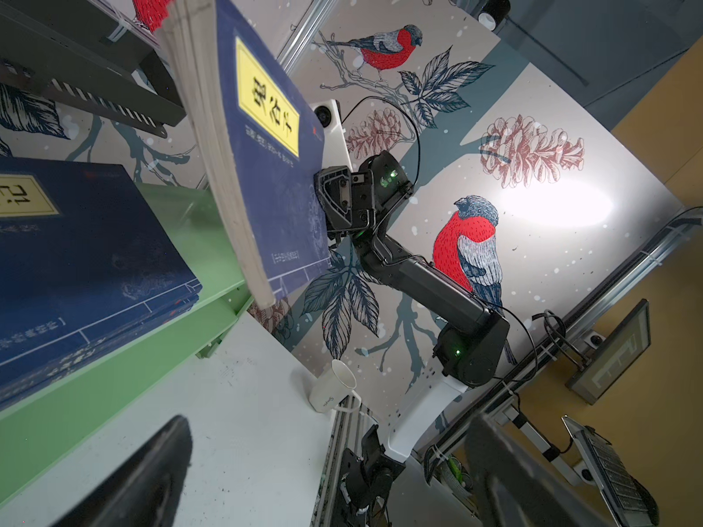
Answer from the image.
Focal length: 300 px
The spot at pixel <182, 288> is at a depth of 0.245 m.
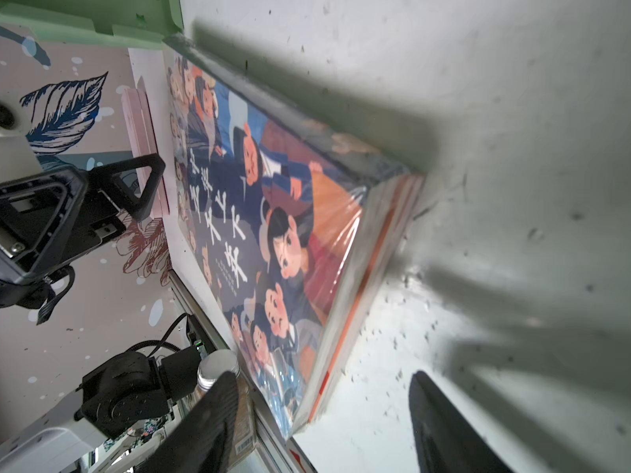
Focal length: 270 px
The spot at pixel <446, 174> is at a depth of 0.082 m.
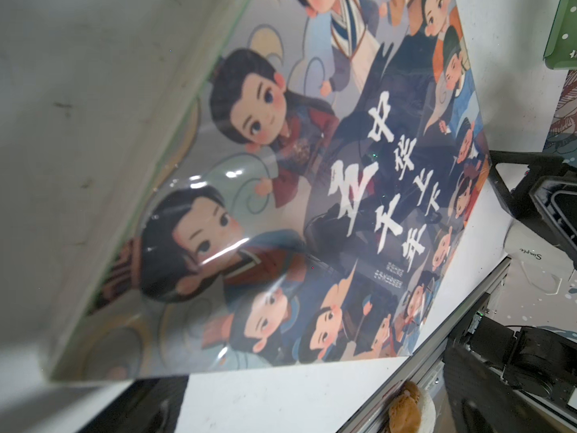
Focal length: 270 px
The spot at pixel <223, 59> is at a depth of 0.064 m.
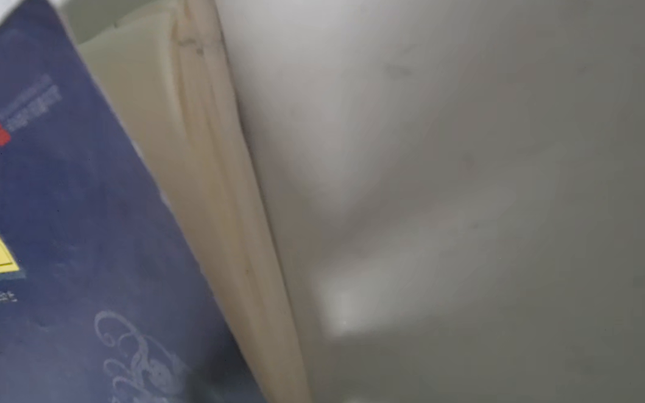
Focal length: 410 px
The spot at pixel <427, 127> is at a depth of 0.072 m.
